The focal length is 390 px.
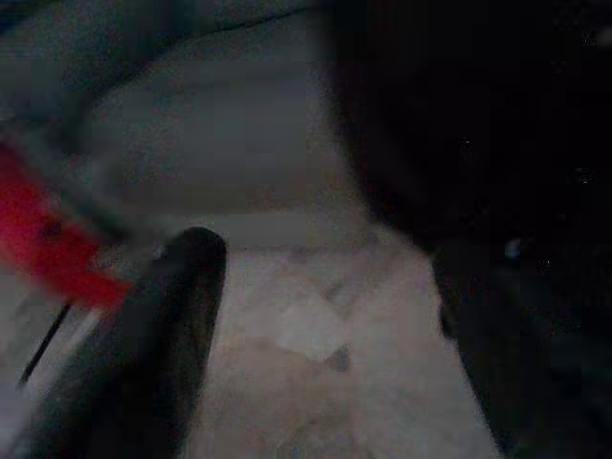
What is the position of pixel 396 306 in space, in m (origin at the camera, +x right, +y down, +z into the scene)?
(0.174, 0.150, 0.765)

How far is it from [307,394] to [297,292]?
21.6 centimetres

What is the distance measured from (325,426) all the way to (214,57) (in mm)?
726

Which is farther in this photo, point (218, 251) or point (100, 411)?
point (218, 251)

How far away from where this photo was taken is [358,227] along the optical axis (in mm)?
739

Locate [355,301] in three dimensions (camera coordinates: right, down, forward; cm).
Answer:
(9.7, 14.6, 79.9)

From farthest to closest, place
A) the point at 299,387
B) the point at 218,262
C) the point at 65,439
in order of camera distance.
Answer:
the point at 299,387 → the point at 218,262 → the point at 65,439

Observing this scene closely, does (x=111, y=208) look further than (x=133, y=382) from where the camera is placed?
Yes

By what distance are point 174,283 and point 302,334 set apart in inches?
29.80

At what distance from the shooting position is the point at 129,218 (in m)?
0.792

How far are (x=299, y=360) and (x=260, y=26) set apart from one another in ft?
2.239

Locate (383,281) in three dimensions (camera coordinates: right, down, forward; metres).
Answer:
(0.156, 0.105, 0.801)

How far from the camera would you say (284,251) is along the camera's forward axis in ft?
3.029

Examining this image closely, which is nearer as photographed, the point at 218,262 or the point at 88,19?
the point at 218,262

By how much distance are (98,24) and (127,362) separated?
963 mm

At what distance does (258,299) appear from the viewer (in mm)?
883

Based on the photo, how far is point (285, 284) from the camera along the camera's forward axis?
0.880 meters

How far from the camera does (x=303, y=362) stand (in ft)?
2.524

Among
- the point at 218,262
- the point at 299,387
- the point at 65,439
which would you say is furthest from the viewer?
the point at 299,387

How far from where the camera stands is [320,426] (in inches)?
27.13

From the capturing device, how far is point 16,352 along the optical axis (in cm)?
104.3

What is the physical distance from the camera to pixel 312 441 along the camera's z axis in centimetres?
68.0

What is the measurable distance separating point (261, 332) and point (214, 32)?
0.666 metres
